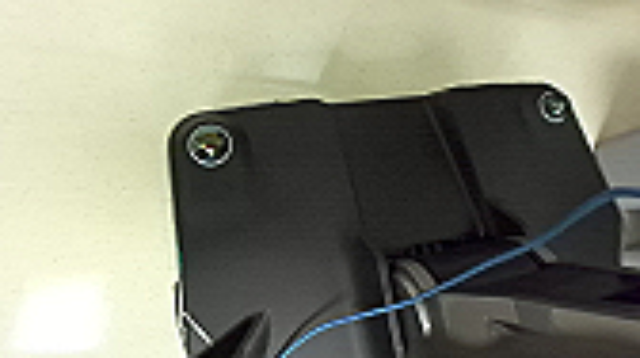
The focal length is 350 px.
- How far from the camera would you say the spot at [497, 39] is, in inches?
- About 36.4 inches
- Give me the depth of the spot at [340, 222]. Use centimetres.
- About 43.4 centimetres
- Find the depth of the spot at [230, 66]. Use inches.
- About 30.8 inches
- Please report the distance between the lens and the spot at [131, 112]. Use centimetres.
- About 70.8 centimetres
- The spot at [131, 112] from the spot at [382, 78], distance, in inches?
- About 22.5 inches
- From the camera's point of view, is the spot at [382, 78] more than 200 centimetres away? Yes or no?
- No
